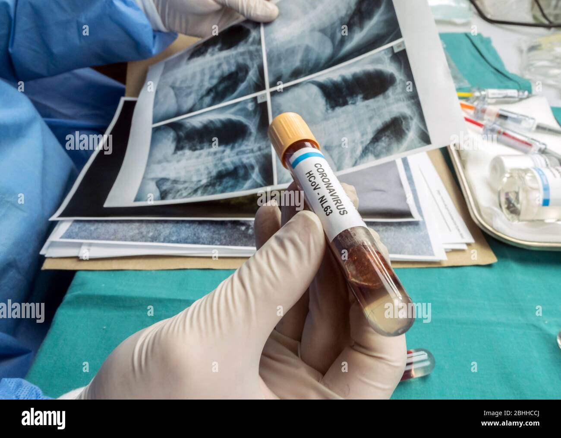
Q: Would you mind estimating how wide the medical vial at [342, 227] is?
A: Approx. 18 millimeters.
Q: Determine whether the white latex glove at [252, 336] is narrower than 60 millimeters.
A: No.
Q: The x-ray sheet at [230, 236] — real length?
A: Approx. 259 millimeters.
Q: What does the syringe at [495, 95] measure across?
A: Approx. 12 millimeters.
